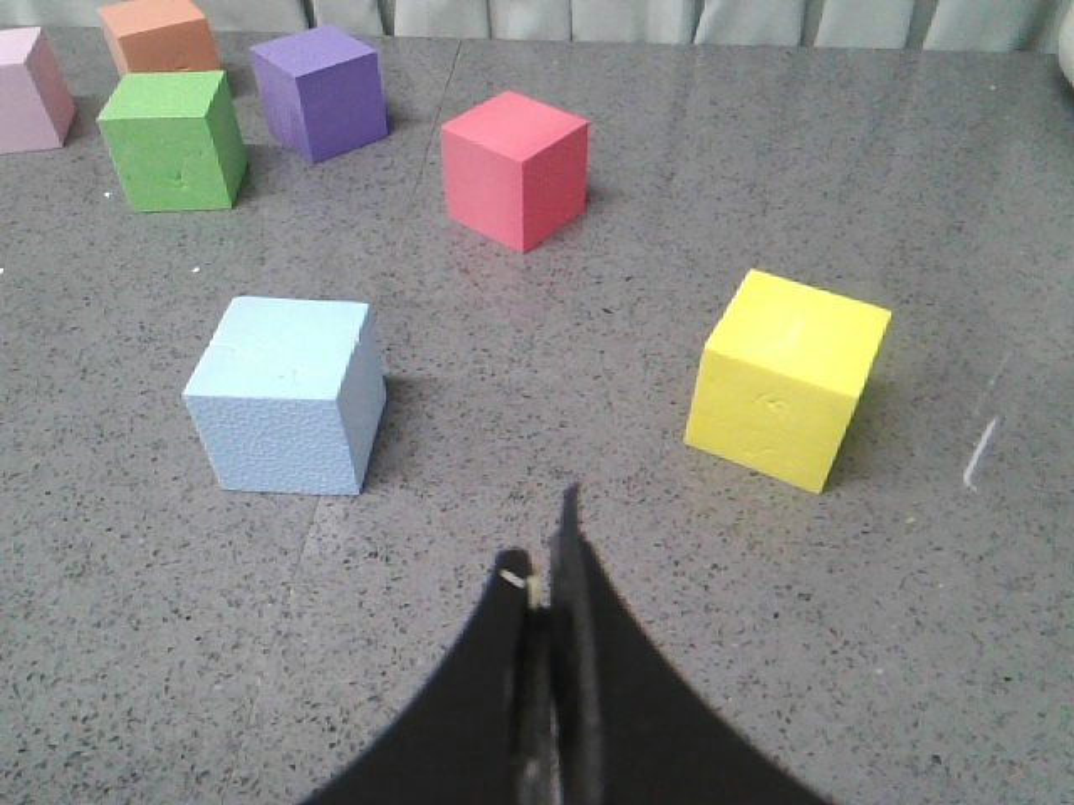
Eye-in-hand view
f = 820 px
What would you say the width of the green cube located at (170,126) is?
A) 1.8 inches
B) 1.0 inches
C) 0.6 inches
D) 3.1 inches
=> D
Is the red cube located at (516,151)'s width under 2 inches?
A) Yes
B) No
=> B
